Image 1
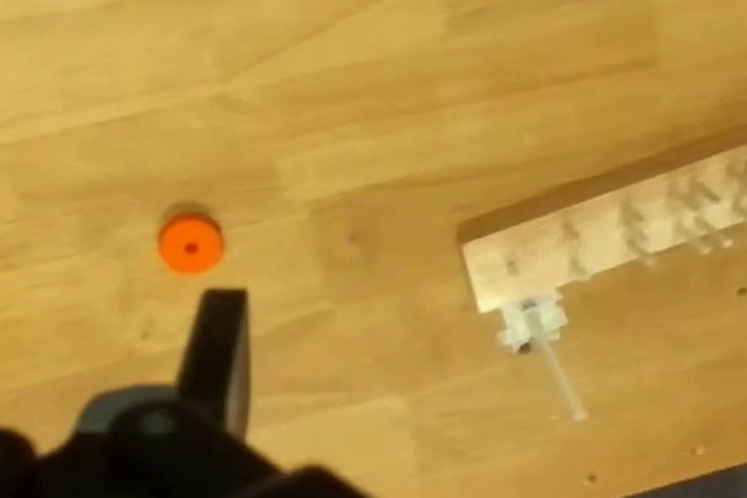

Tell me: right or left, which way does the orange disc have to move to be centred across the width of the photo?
right
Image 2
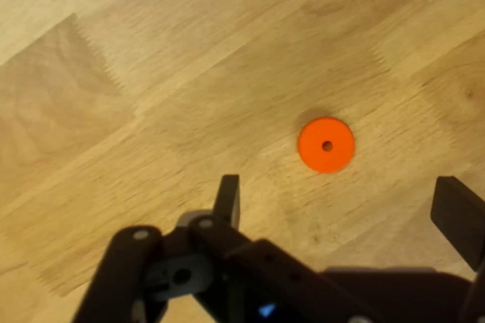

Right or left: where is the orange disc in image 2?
right
